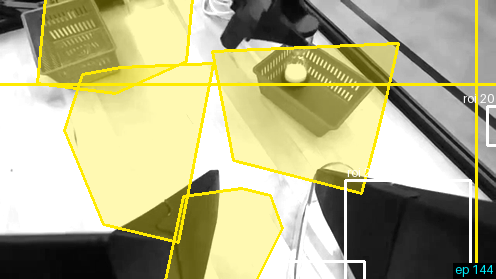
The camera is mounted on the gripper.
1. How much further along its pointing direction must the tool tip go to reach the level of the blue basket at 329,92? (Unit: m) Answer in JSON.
{"result_m": 0.337}
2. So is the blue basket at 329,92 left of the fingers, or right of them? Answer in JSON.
{"result": "right"}
